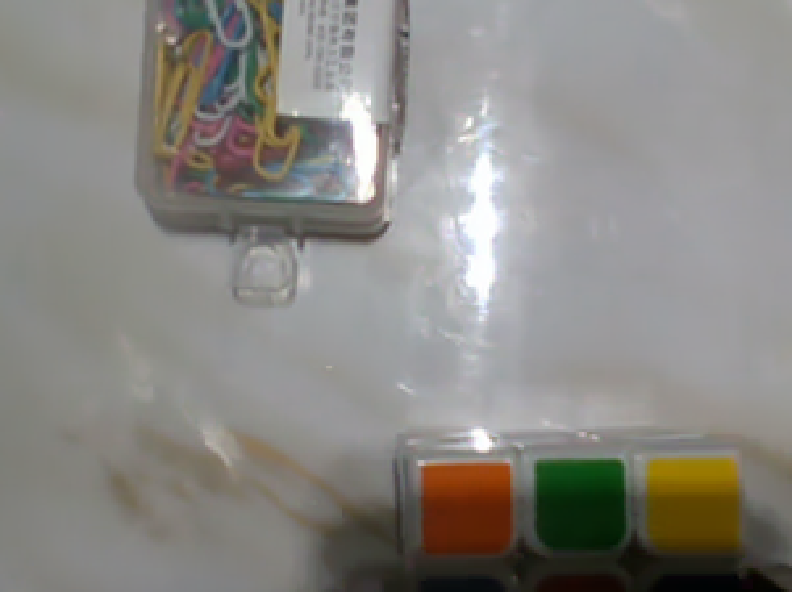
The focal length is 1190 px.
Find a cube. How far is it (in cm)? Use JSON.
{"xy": [574, 532], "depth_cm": 17.9}
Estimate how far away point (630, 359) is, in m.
0.251
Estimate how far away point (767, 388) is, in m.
0.250
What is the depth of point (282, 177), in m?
0.235
